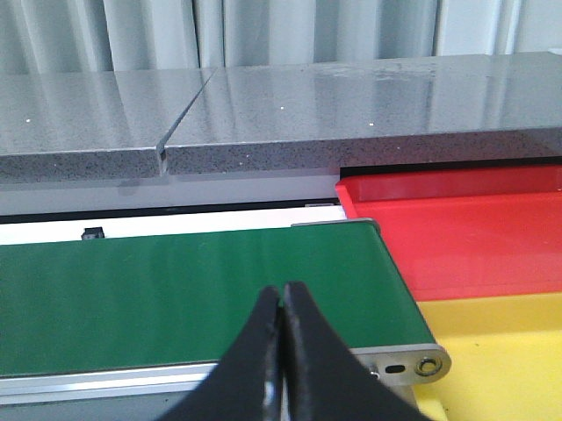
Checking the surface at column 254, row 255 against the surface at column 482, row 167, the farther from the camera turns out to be the surface at column 482, row 167.
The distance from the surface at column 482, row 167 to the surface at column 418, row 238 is 0.14 m.
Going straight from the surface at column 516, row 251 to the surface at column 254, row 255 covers 0.29 m.
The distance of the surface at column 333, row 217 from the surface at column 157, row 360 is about 0.32 m.
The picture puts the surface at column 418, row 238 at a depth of 0.47 m.
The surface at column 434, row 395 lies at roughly 0.26 m from the camera.
